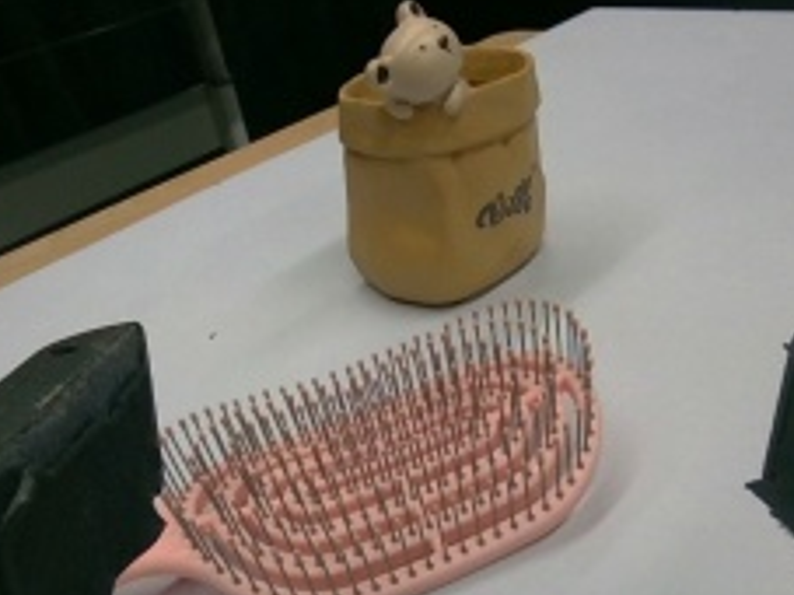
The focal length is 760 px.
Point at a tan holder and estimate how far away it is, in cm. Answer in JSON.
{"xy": [442, 169], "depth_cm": 26.8}
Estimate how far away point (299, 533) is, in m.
0.19
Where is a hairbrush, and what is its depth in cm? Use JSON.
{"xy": [365, 481], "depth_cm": 20.7}
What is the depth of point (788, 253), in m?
0.30
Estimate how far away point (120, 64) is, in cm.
169.6
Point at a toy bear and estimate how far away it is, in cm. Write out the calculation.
Position in the image: (410, 75)
Edge pixels: (397, 117), (446, 24)
Apparent size = sqrt((446 - 397)**2 + (117 - 24)**2) = 105 px
Real size ~ 3.3 cm
Depth = focal length * real size / apparent size = 760 * 3.3 / 105 = 23.9 cm
